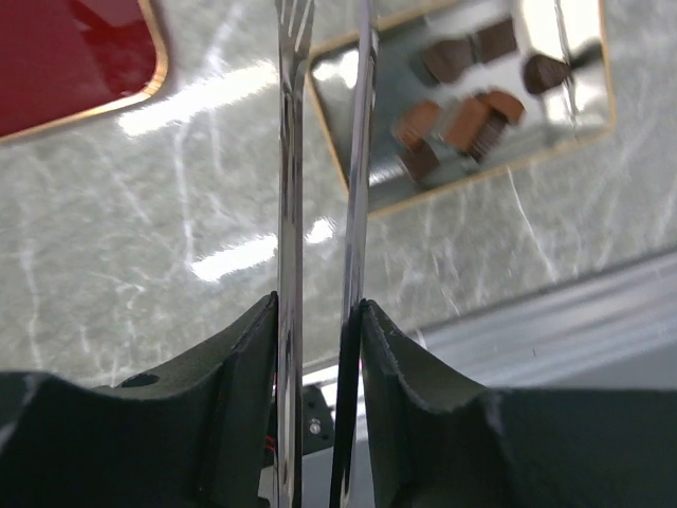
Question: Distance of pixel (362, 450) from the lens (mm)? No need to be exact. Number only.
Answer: 424

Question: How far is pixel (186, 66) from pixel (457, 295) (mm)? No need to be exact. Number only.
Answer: 287

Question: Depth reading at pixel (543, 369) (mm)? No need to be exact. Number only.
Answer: 397

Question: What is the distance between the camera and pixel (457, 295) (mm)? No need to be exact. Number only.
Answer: 369

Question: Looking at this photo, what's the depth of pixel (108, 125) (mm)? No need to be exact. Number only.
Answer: 310

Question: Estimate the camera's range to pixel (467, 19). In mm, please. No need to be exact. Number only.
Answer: 298

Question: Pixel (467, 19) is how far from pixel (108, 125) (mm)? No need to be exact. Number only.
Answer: 277

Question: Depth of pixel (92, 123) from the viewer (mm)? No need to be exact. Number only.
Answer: 309

